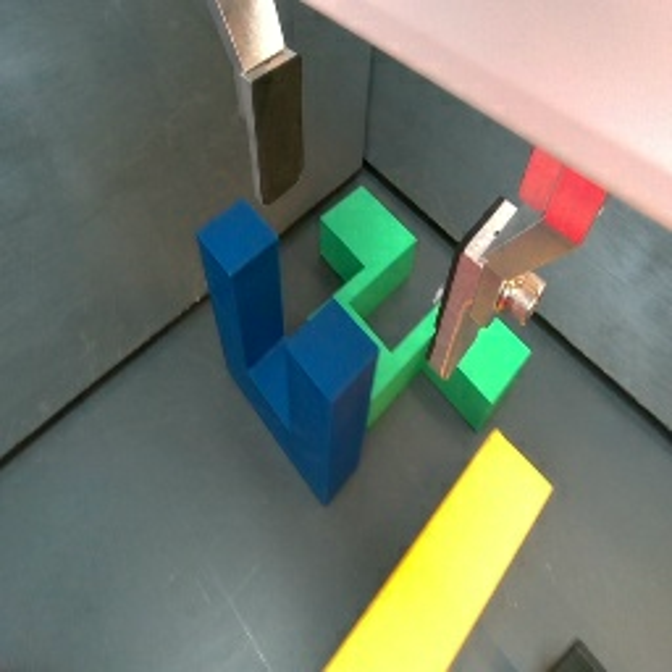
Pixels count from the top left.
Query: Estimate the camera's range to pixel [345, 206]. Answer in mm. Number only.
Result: 321
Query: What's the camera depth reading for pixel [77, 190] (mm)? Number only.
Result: 239
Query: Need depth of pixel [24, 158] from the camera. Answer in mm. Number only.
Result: 221
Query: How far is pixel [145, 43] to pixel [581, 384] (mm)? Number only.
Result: 343
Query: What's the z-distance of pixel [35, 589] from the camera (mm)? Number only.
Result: 224
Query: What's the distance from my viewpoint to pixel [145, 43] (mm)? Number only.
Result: 260
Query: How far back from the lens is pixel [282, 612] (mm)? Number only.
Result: 223
